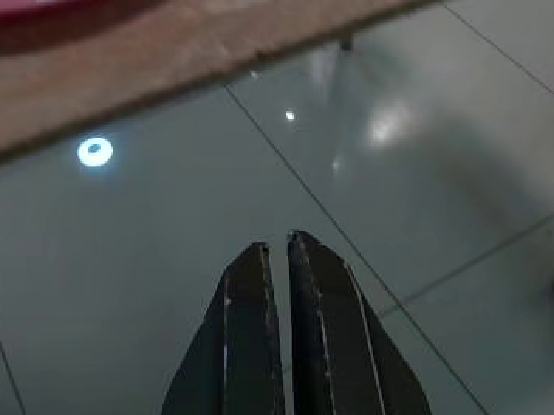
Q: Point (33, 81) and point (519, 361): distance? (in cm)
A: 86.7
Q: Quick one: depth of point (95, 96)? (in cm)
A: 23.0
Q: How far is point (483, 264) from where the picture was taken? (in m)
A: 1.037
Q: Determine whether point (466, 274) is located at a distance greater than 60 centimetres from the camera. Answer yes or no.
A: Yes
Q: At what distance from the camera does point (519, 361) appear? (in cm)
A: 93.6
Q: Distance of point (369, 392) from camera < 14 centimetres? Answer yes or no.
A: Yes
